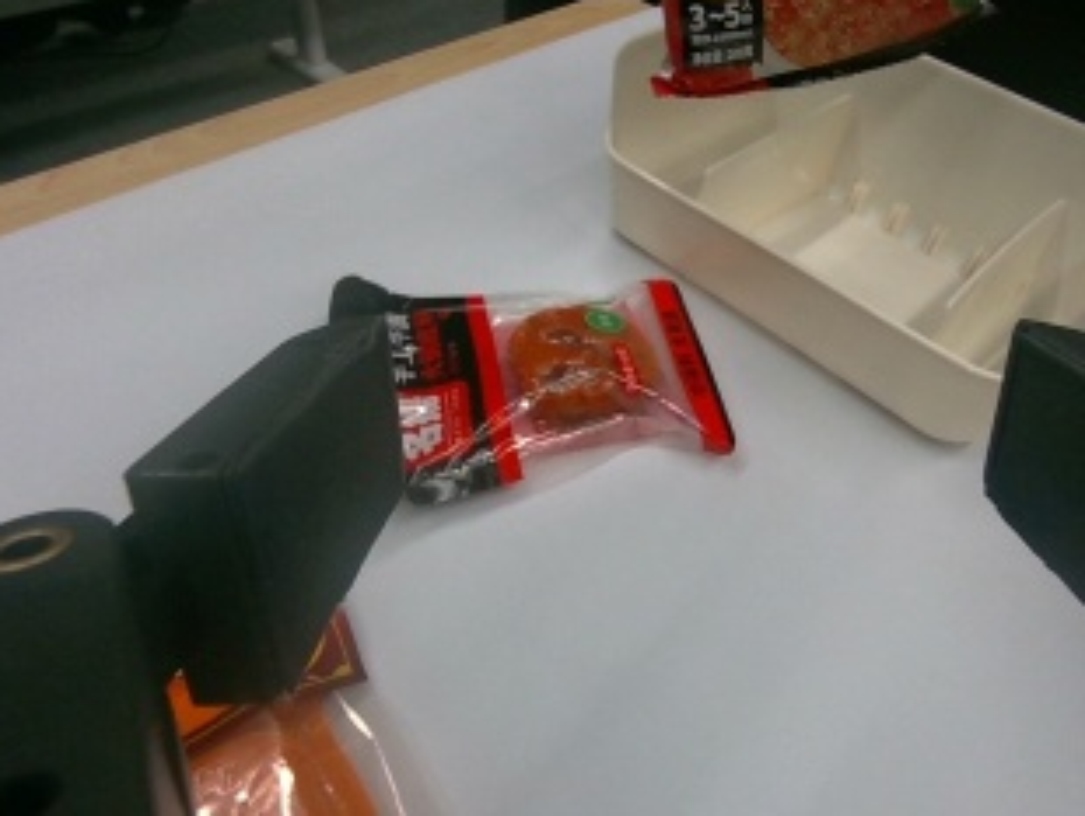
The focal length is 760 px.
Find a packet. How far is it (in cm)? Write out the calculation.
Pixel: (768, 33)
Edge pixels: (666, 36), (946, 36)
Apparent size = 946 - 666 = 280 px
True size ≈ 11.6 cm
Distance from the camera = focal length · true size / apparent size = 760 · 11.6 / 280 = 31.5 cm
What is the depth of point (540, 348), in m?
0.31
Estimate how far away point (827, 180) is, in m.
0.43
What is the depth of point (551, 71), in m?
0.52
